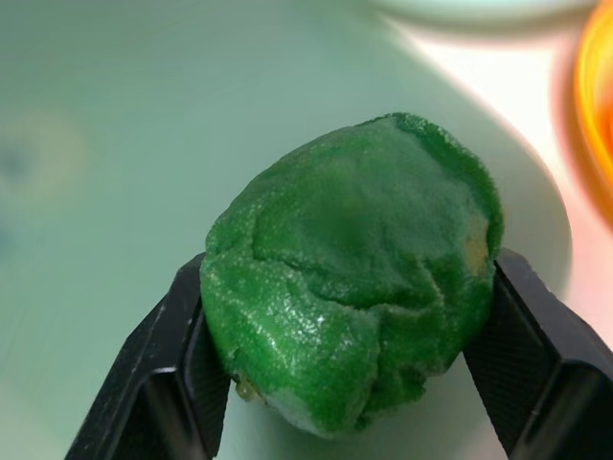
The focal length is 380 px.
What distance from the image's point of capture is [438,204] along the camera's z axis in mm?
68

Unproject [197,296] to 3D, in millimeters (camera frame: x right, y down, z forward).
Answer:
(-19, 13, 70)

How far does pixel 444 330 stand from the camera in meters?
0.06

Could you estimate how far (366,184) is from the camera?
0.07m

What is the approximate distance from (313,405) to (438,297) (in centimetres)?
2.6

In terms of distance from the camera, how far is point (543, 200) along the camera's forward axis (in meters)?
0.13

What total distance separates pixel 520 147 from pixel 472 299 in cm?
10.5

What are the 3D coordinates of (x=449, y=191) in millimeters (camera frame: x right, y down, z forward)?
(28, -7, 71)

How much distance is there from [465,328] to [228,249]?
43 millimetres

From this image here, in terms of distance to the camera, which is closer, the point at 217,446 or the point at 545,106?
the point at 217,446

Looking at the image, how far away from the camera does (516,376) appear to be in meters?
0.07

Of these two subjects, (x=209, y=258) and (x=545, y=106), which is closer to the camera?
(x=209, y=258)

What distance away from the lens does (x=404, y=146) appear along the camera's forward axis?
0.07m

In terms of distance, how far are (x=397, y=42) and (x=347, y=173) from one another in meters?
0.13

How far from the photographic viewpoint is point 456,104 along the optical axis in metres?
0.15

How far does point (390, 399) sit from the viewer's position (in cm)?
6.3

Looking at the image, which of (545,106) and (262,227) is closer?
(262,227)

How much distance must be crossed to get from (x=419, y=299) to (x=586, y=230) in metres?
0.10

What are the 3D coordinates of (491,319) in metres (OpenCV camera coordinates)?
(0.037, 0.018, 0.073)

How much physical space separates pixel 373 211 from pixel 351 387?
0.03 m

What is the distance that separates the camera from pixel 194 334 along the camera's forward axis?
0.06 m
